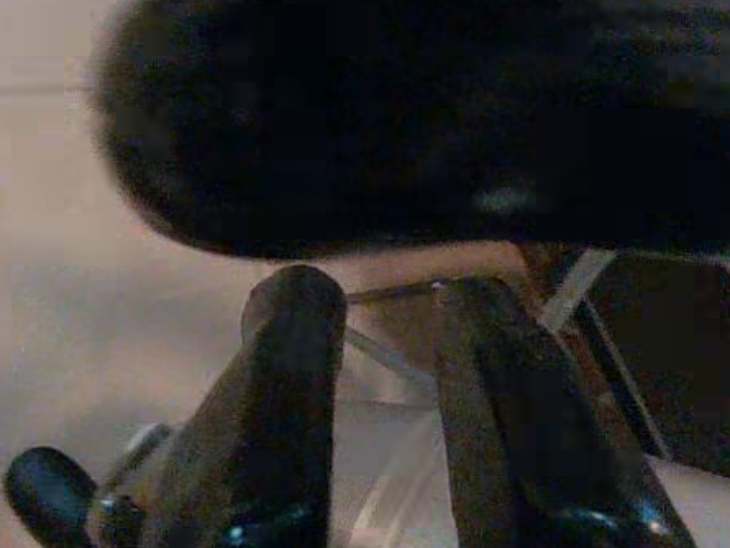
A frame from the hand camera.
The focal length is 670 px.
- Tell which is farther away: the spot at pixel (542, 411) or the spot at pixel (66, 517).
- The spot at pixel (66, 517)
- is the spot at pixel (638, 471) further away than 8.7 centimetres from cam
(yes/no)
- No
- What's the depth of the spot at pixel (256, 424) in this frame? A rough figure will do. Write numbers in words.
- Seven centimetres
- Camera distance of the spot at pixel (268, 422)? A rough figure will do. Write numbers in words.
- Seven centimetres
- Say the depth of the spot at pixel (609, 432). A rough figure will do. Write numbers in words.
- Seven centimetres
